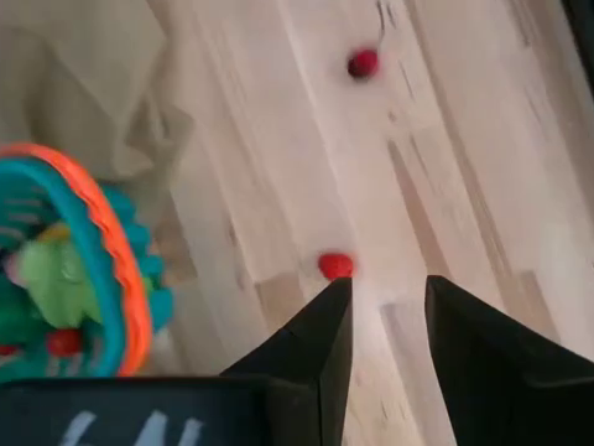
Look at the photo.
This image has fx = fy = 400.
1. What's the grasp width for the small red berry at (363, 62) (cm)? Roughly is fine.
About 2 cm.
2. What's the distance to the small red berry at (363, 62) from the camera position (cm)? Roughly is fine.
28 cm.
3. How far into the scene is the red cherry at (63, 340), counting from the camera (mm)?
I'd estimate 320 mm.
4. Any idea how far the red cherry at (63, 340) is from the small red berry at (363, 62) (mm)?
About 320 mm.
